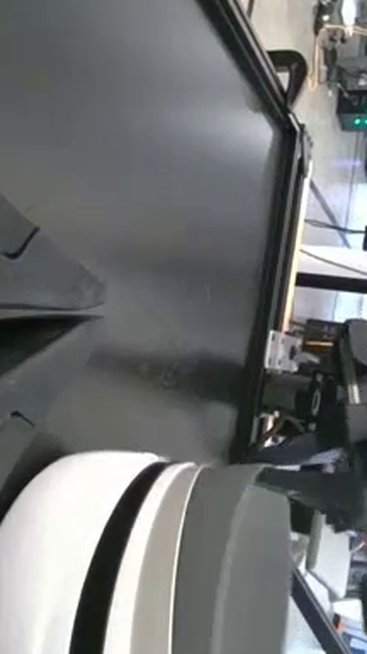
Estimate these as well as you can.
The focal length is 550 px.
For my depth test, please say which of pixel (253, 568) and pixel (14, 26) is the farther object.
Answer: pixel (253, 568)
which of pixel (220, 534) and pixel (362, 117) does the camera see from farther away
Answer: pixel (362, 117)
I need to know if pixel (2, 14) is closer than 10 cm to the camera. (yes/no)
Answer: no
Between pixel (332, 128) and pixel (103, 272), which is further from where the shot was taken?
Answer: pixel (332, 128)
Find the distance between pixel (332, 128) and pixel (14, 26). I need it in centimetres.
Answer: 511.4
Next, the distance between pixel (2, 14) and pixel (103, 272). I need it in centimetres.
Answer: 18.7
